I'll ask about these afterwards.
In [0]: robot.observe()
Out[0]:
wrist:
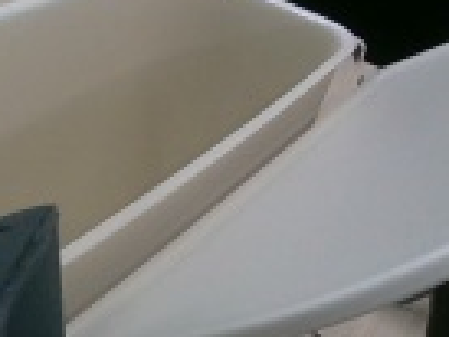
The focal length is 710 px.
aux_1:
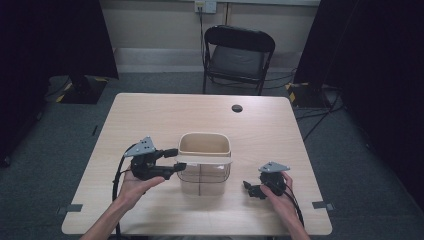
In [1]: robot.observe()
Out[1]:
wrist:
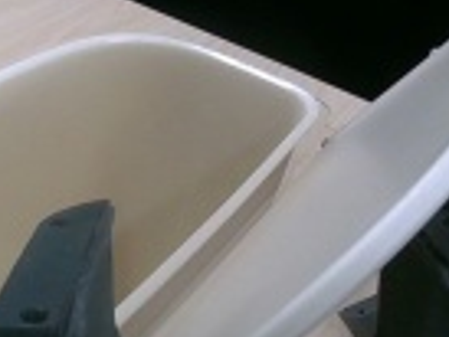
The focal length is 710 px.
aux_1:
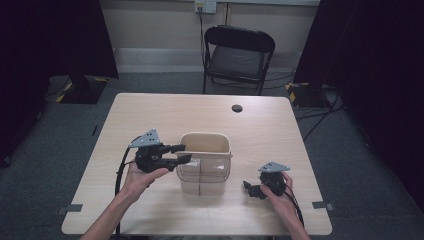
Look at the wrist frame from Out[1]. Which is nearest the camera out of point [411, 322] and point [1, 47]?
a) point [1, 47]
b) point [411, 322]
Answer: b) point [411, 322]
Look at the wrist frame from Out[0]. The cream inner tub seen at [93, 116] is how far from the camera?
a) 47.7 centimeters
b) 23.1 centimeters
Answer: b) 23.1 centimeters
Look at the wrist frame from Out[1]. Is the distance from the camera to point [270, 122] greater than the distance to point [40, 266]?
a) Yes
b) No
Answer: a) Yes
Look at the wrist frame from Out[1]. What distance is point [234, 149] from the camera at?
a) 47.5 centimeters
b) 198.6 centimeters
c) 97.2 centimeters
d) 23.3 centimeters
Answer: d) 23.3 centimeters
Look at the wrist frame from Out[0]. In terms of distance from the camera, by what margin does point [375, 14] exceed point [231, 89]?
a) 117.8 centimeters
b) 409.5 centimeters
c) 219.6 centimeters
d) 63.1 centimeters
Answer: d) 63.1 centimeters
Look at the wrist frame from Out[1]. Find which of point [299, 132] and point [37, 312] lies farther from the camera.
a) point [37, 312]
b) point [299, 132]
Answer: b) point [299, 132]
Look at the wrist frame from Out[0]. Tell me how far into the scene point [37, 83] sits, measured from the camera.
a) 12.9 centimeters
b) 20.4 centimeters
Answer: b) 20.4 centimeters
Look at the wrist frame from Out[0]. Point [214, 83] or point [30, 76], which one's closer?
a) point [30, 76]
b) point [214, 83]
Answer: a) point [30, 76]
